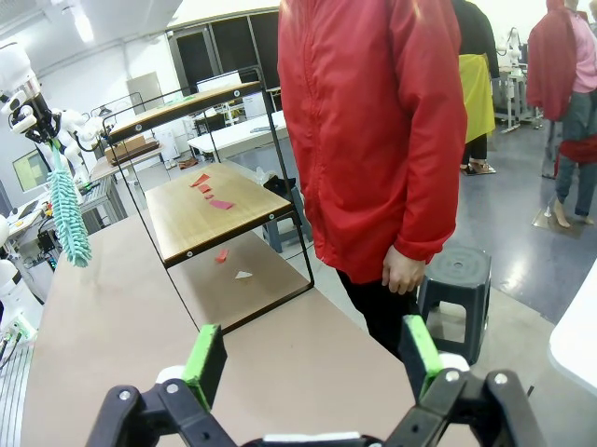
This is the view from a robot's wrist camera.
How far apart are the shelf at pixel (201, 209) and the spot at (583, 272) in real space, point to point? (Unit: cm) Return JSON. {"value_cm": 187}
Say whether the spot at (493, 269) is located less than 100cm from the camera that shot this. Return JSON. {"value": false}
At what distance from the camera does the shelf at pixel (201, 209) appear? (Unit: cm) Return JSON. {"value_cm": 55}
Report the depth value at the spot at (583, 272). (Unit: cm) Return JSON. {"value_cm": 131}
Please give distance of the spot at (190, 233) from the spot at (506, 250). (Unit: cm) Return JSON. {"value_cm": 181}
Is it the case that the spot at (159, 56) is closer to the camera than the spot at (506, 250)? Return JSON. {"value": false}
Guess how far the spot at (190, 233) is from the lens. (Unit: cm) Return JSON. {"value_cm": 48}
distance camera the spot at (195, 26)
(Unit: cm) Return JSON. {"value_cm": 580}
